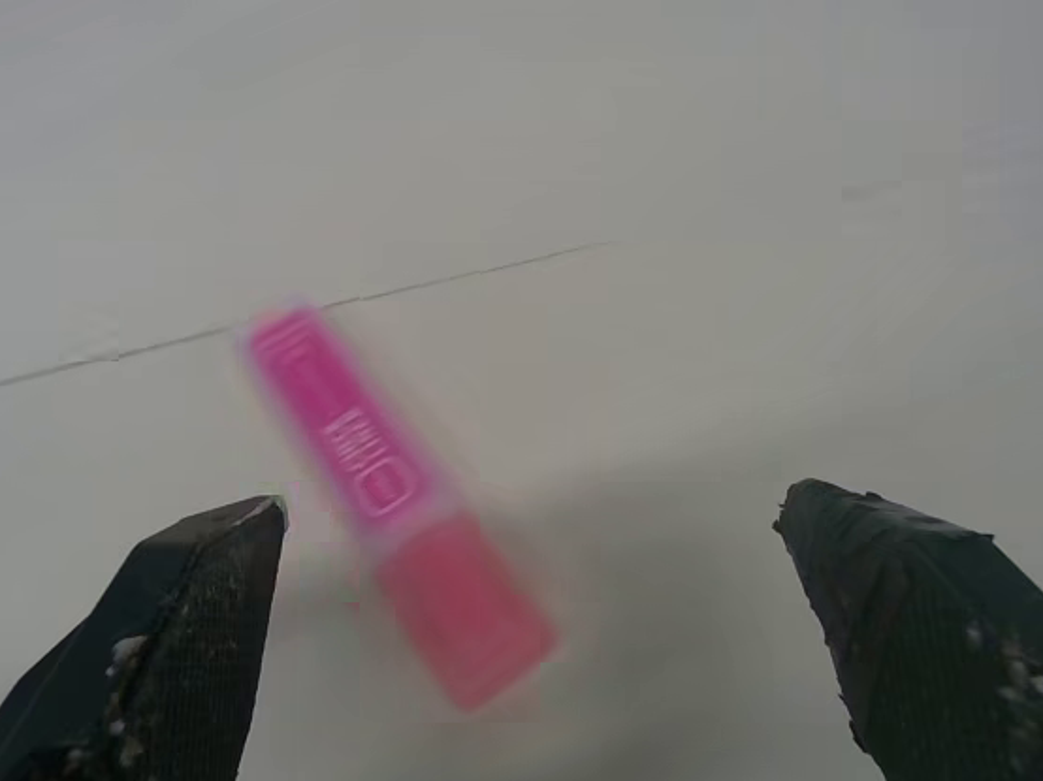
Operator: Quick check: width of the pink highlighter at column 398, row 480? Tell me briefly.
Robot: It's about 2.3 cm across.
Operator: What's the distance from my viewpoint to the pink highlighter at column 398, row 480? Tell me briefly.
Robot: 16.6 cm.
